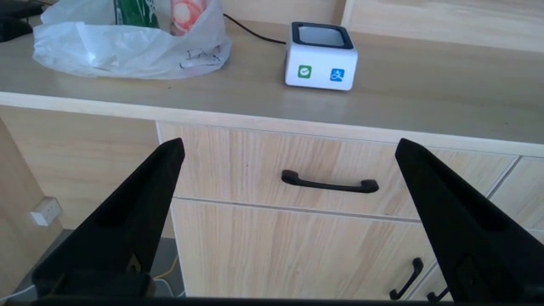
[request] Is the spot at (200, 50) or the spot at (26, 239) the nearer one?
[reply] spot at (200, 50)
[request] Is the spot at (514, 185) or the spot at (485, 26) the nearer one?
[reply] spot at (514, 185)
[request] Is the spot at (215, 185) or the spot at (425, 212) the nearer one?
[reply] spot at (425, 212)
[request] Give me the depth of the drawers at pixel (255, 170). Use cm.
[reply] 36.7
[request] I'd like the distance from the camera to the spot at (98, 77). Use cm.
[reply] 35.4
